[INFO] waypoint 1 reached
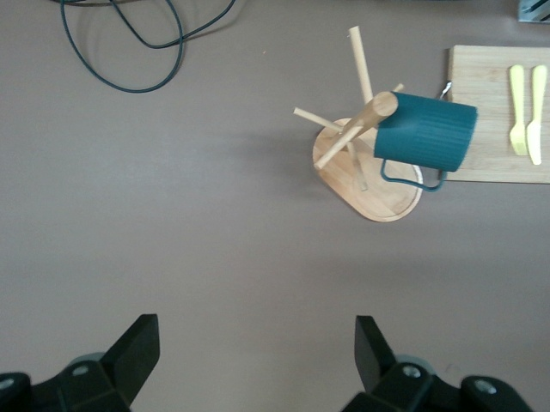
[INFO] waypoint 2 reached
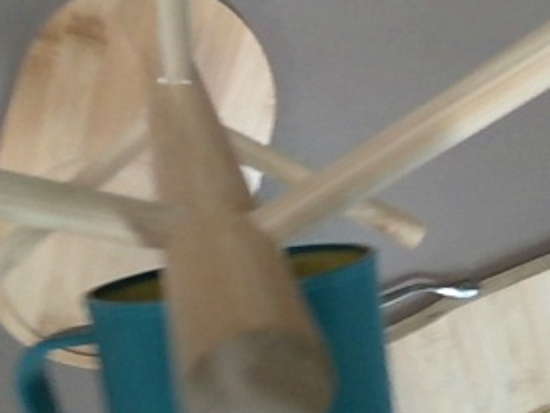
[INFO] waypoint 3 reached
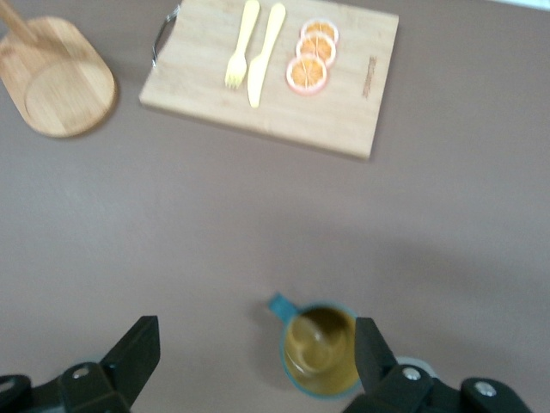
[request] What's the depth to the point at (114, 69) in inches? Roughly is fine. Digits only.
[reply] 20
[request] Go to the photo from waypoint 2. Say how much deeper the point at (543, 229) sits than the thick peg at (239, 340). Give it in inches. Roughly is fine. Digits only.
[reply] 14
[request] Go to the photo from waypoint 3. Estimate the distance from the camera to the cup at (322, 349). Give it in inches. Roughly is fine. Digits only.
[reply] 15
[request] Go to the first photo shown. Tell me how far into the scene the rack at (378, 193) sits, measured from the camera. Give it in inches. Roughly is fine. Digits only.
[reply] 24
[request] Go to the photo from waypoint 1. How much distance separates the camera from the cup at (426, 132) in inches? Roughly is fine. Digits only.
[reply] 14
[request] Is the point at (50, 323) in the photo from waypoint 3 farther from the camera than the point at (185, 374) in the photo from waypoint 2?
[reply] Yes
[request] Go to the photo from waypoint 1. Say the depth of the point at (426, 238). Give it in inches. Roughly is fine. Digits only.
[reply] 24
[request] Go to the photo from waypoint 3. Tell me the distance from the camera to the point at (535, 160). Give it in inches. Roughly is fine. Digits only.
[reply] 18
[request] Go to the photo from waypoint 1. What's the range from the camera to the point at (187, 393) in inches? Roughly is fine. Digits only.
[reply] 25
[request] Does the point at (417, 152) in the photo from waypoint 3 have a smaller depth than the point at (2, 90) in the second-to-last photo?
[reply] No
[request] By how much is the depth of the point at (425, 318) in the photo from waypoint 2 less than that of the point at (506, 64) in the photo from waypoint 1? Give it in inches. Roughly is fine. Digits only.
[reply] 5
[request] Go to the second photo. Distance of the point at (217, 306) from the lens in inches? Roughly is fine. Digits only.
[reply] 5
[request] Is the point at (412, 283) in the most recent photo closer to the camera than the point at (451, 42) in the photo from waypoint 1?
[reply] Yes
